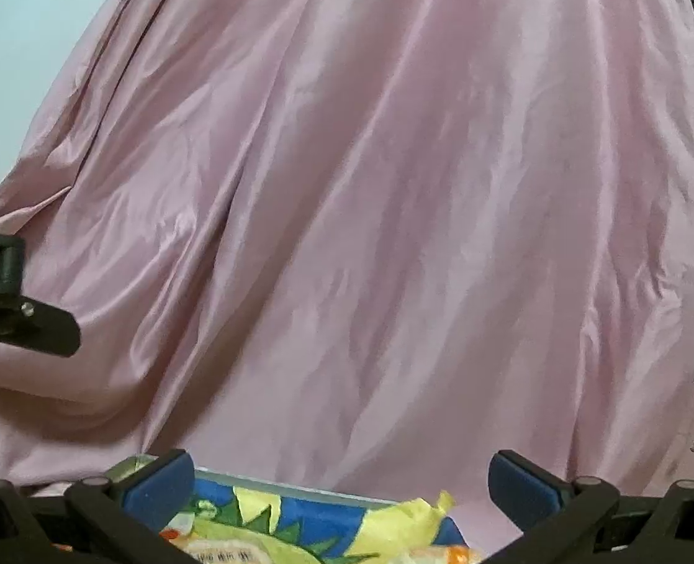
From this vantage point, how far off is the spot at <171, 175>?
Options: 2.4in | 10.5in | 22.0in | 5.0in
22.0in
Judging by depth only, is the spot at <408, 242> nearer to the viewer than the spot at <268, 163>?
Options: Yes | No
No
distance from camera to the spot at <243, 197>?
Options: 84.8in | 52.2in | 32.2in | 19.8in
19.8in
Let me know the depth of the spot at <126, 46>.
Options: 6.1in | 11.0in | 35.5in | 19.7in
19.7in
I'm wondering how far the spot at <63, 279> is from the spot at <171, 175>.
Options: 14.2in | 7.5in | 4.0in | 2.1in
7.5in
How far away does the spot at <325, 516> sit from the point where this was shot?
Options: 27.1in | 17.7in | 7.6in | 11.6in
17.7in
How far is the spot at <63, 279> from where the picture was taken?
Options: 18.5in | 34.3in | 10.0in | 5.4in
18.5in
